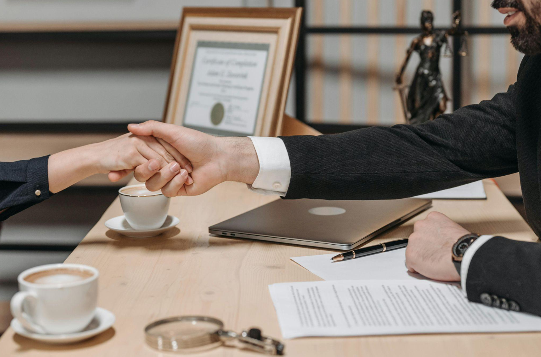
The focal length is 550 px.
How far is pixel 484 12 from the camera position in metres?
2.02

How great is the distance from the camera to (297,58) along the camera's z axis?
7.05ft

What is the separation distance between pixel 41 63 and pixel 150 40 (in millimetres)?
471

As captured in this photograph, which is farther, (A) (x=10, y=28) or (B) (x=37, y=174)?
(A) (x=10, y=28)

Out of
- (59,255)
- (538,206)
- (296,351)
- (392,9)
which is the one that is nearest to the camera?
(296,351)

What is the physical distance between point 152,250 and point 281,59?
0.83 m

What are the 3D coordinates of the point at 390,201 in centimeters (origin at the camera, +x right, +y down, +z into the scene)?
(27, 5, 121)

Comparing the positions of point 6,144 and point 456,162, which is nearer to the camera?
point 456,162

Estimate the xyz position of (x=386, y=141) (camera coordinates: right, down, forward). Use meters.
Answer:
(0.23, -0.07, 1.11)

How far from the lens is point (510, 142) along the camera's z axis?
1.13 meters

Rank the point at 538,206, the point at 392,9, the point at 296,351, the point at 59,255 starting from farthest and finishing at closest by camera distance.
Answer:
the point at 59,255
the point at 392,9
the point at 538,206
the point at 296,351

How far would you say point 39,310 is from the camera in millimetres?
594

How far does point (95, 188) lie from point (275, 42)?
1.04 metres

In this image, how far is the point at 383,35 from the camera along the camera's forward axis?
2.11 metres

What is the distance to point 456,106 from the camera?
2.08 m

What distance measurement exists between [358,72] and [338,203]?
3.56ft

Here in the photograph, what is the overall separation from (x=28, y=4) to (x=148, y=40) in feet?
1.58

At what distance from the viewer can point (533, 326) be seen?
654 millimetres

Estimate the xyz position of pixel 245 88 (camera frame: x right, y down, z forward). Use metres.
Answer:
(-0.07, -0.27, 1.66)

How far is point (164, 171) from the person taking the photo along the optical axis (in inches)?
41.4

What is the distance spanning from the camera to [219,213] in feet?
3.92

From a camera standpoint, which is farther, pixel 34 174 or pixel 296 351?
pixel 34 174

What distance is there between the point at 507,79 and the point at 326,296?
5.39 feet
